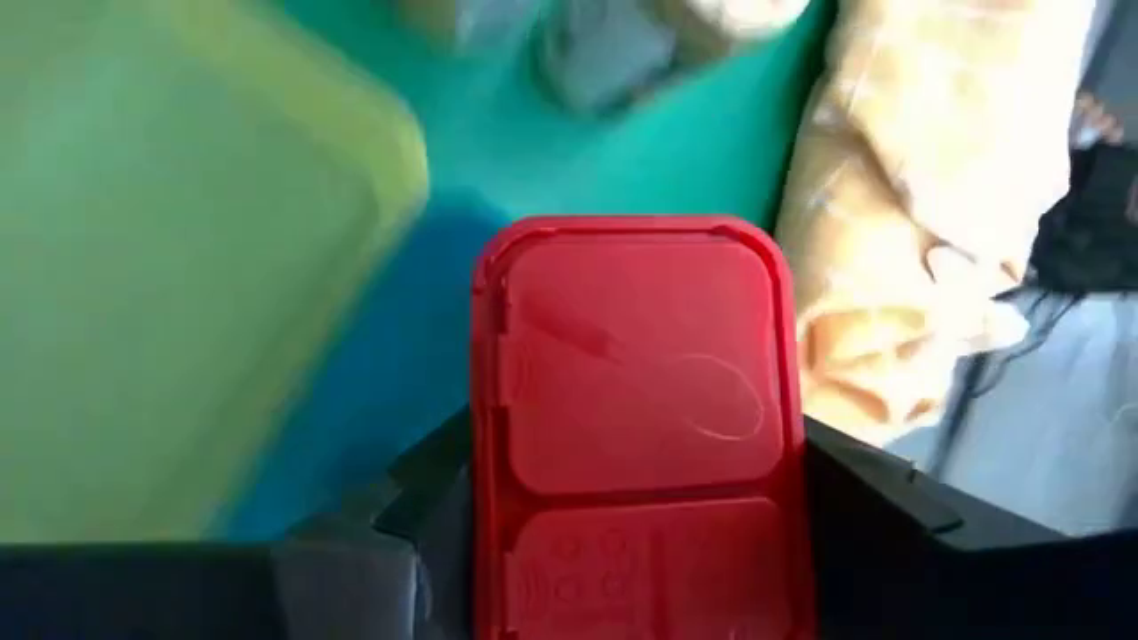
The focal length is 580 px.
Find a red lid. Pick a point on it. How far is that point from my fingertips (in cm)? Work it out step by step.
Where the fingertips would meet: pixel (632, 421), depth ≈ 10.9 cm
Red lid: pixel (632, 358), depth ≈ 8.1 cm
Ahead = object depth − fingertip depth = 8.1 − 10.9 = -2.8 cm
Right of the fingertips ≈ -0.3 cm
Down from the fingertips ≈ -1.4 cm
Distance = √(ahead² + right² + down²) = √((-2.8)² + (-0.3)² + (-1.4)²) = 3.1 cm
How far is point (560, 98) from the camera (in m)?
0.26
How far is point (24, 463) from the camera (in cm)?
19.4
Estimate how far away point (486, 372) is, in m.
0.08
